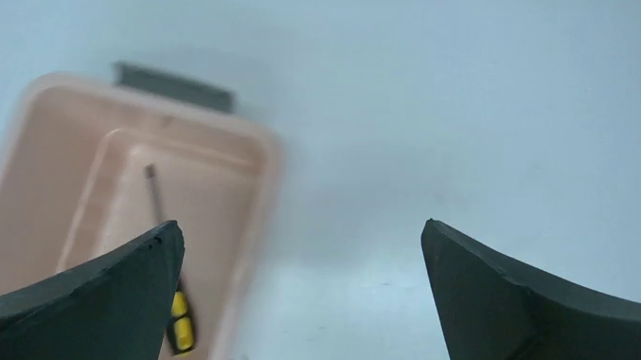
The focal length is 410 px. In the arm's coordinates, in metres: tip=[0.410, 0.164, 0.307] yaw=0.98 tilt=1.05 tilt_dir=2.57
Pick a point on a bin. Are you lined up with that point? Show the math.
Bin: at (38, 175)
Spot straight below the gripper: (315, 241)
Error right in the picture ≈ -0.235 m
Error up in the picture ≈ 0.052 m
Picture right, in the arm's axes = (cos(yaw), sin(yaw)) = (cos(0.98), sin(0.98)) = (0.557, 0.830)
Picture up, in the arm's axes = (-sin(yaw), cos(yaw)) = (-0.830, 0.557)
Move = error right × picture right + error up × picture up = -0.235 × (0.557, 0.830) + 0.052 × (-0.830, 0.557) = (-0.174, -0.166) m
Target = tip + move = (0.410, 0.164) + (-0.174, -0.166) = (0.236, -0.002) m
Distance to move = √((-0.174)² + (-0.166)²) = 0.240 m
Lined up (within 0.02 m)? 0.240 ≥ 0.02, so no
